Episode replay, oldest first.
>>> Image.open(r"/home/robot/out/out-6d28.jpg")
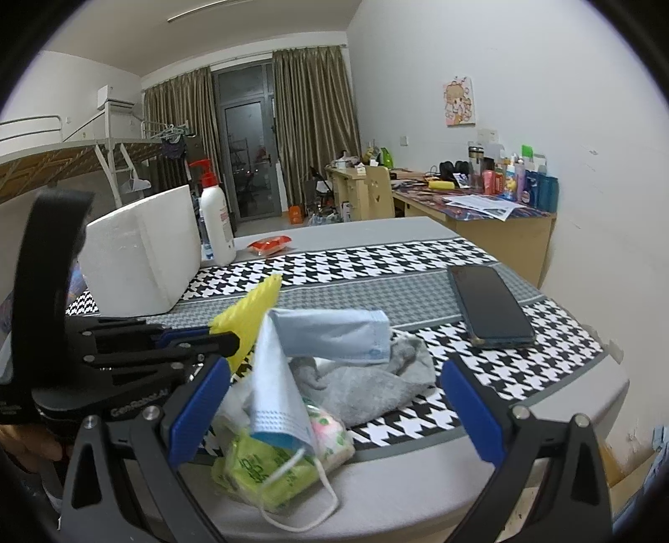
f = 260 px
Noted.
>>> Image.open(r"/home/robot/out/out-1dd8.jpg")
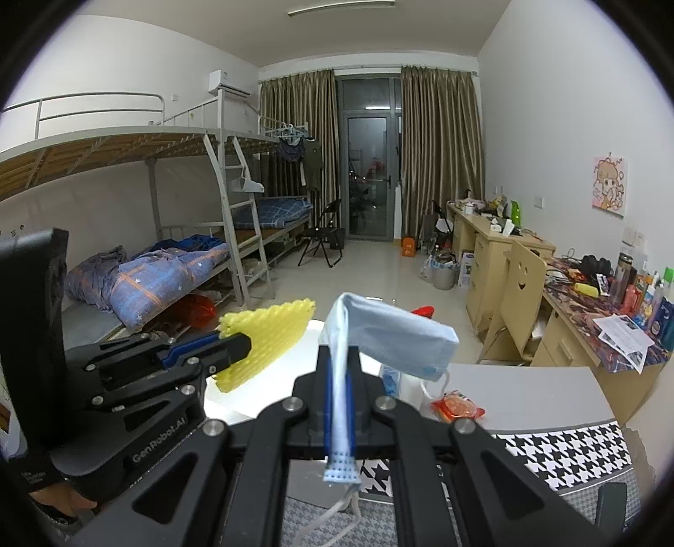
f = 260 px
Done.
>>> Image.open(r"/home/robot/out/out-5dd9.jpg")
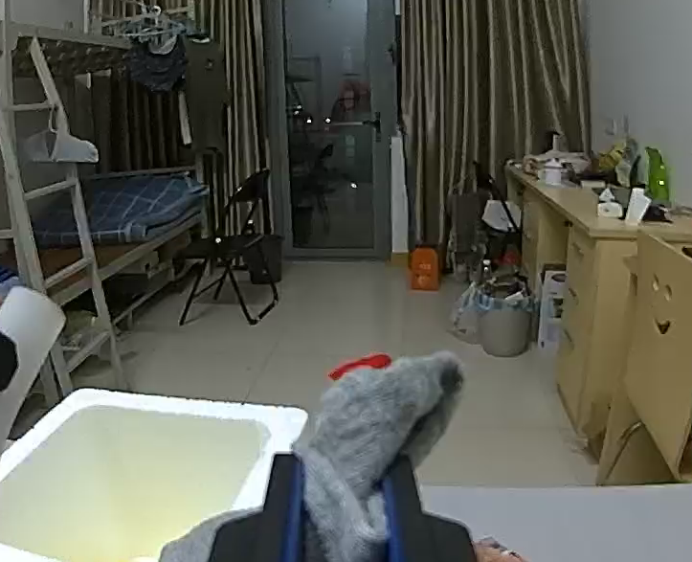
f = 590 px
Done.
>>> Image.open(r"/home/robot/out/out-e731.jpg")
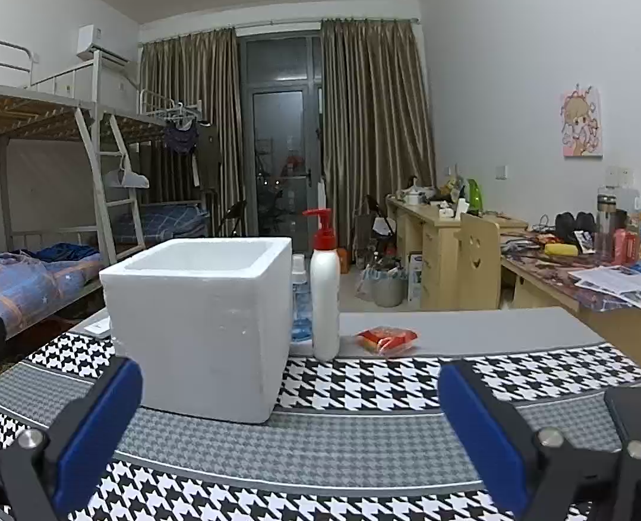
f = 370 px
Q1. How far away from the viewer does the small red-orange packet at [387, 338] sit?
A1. I'd estimate 490 millimetres.

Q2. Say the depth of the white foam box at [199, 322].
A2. 316 millimetres from the camera.

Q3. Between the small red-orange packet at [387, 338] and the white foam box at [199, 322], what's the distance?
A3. Roughly 271 millimetres in a straight line.

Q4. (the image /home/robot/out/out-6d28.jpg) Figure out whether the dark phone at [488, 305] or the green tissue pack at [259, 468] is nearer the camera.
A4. I'd say the green tissue pack.

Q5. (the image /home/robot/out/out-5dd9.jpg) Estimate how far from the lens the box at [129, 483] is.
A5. Estimated at 374 millimetres.

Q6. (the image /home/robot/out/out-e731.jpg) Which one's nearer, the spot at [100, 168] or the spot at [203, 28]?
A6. The spot at [100, 168] is nearer the lens.

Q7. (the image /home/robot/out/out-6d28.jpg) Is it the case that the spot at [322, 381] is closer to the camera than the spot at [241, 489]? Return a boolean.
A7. false

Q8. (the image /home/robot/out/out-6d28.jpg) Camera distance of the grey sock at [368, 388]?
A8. Around 170 millimetres.

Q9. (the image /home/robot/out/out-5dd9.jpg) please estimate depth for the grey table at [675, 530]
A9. 429 millimetres from the camera.

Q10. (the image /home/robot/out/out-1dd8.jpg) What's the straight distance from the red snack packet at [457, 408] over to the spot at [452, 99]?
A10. roughly 3865 millimetres

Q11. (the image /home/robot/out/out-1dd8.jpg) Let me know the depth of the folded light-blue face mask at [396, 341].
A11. It's roughly 144 millimetres from the lens.

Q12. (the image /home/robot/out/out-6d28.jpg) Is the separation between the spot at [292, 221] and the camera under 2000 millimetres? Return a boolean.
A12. false

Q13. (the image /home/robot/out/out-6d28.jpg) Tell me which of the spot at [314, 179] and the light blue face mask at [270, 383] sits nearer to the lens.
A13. That would be the light blue face mask at [270, 383].

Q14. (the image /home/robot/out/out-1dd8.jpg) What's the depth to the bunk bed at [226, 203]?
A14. I'd say 1631 millimetres.

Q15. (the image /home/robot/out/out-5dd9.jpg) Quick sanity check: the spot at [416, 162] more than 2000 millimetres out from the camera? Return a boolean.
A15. true

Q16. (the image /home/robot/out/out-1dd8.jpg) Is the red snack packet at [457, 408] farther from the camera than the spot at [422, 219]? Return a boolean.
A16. false

